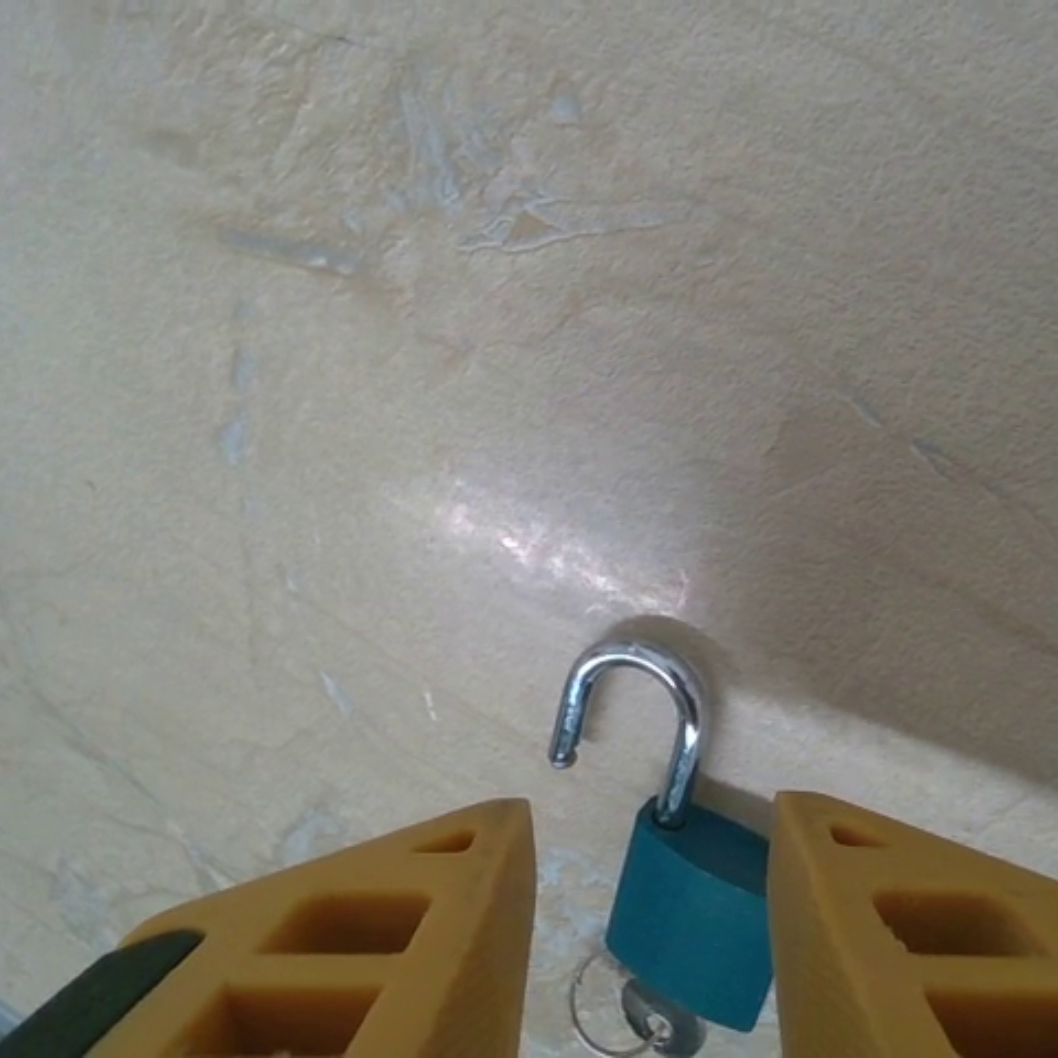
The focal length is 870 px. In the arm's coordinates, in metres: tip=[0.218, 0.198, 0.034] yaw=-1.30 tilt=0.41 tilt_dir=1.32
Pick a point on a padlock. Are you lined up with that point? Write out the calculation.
Padlock: at (693, 937)
Going straight down, the gripper lands at: (720, 730)
Gap right in the image ≈ -0.001 m
Gap up in the image ≈ -0.026 m
Image right, in the arm's axes = (cos(yaw), sin(yaw)) = (cos(-1.30), sin(-1.30)) = (0.267, -0.964)
Image up, in the arm's axes = (-sin(yaw), cos(yaw)) = (0.964, 0.267)
Move = gap right × image right + gap up × image up = -0.001 × (0.267, -0.964) + (-0.026) × (0.964, 0.267) = (-0.025, -0.006) m
Target = tip + move = (0.218, 0.198) + (-0.025, -0.006) = (0.193, 0.192) m
Distance to move = √((-0.025)² + (-0.006)²) = 0.026 m
Lined up (within 0.02 m)? 0.026 ≥ 0.02, so no
